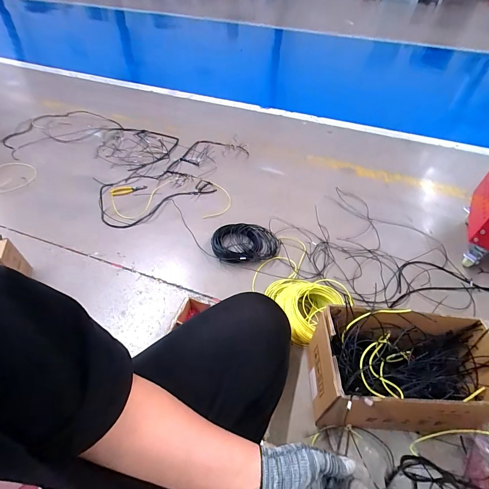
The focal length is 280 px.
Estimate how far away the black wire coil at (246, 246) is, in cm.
112.4
